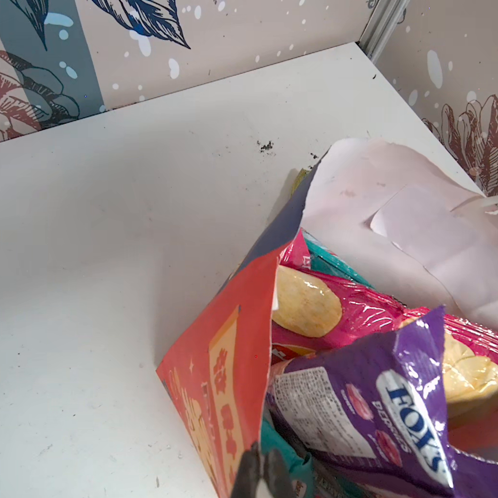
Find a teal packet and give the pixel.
[326, 261]
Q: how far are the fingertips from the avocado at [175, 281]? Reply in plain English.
The camera can't see the avocado from here.
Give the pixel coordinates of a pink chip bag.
[374, 308]
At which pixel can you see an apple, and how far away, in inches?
No apple in view, so I can't say.
